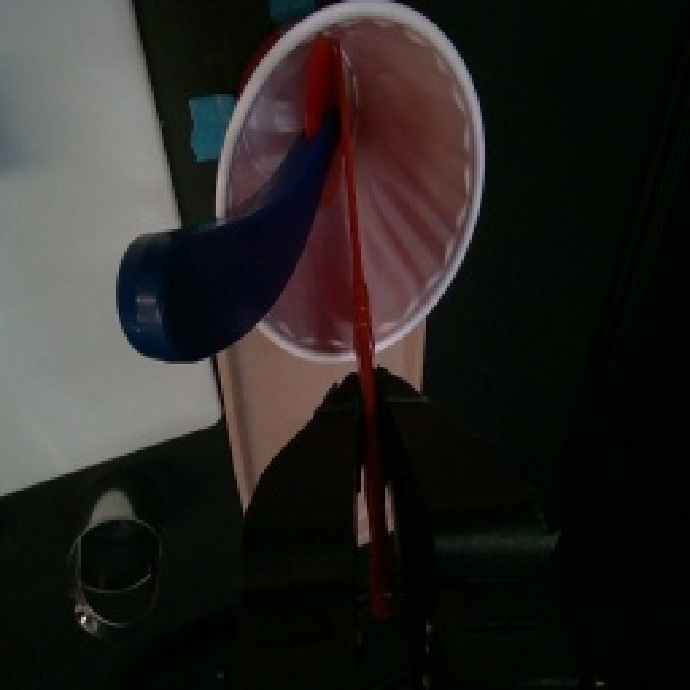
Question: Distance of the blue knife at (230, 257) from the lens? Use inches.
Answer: Approximately 4.6in.

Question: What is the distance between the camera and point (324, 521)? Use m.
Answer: 0.074m.

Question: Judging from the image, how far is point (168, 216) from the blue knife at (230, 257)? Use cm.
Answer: 14.2cm or so.

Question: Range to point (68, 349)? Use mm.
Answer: It's roughly 249mm from the lens.

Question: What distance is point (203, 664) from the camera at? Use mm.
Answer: 408mm or so.

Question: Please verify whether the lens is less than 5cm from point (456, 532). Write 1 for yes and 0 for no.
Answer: 0

